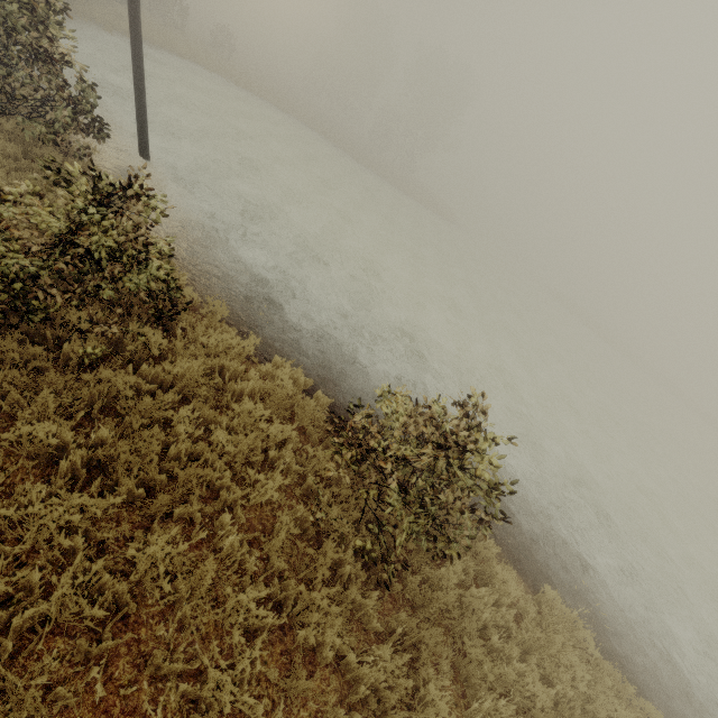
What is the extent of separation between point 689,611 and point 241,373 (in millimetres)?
13162

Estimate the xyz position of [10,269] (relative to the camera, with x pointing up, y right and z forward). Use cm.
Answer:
(97, -377, 389)

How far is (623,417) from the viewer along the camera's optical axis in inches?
936

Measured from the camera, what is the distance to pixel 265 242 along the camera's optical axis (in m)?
11.2

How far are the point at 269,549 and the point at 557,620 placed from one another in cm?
489

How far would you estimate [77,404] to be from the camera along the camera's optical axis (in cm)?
410

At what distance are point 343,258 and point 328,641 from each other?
42.0 feet

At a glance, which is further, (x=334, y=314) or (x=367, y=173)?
(x=367, y=173)

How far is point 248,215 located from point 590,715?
13902 mm

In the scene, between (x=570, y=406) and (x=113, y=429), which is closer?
(x=113, y=429)

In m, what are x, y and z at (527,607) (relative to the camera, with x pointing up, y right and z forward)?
(-4.14, 2.81, 5.98)

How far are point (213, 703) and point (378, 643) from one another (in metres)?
2.07

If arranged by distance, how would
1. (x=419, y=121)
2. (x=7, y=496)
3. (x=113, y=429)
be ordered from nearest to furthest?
(x=7, y=496) → (x=113, y=429) → (x=419, y=121)

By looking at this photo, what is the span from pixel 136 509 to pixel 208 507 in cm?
75

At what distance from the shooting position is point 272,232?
1213 centimetres

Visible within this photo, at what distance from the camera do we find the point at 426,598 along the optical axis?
488 centimetres

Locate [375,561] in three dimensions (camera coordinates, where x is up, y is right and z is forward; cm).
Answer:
(-266, 21, 471)

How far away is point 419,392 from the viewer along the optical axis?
979cm

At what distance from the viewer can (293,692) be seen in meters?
3.48

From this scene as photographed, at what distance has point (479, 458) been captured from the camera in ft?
14.1

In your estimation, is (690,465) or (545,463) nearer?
(545,463)

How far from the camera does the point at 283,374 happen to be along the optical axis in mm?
6262

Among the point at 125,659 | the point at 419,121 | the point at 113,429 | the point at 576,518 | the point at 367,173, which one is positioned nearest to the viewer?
the point at 125,659
